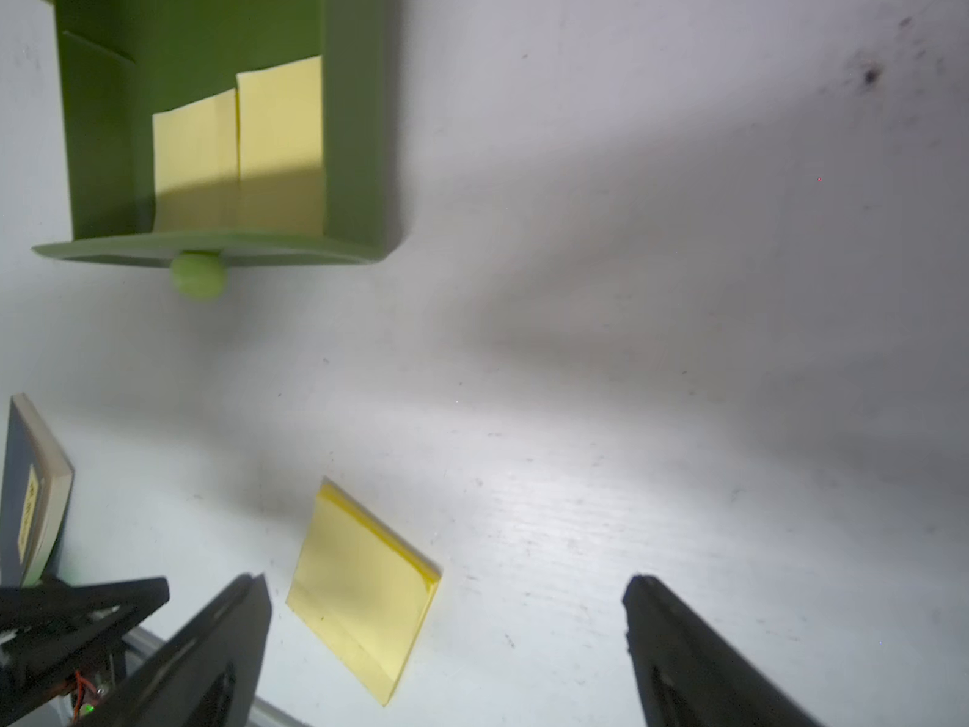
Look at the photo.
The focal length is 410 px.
Measured sideways from the fingers, the position of the yellow sticky note at (366, 584) is 37 mm to the left.
The yellow sticky note at (366, 584) lies ahead of the gripper tips, along the gripper axis, by 78 mm.
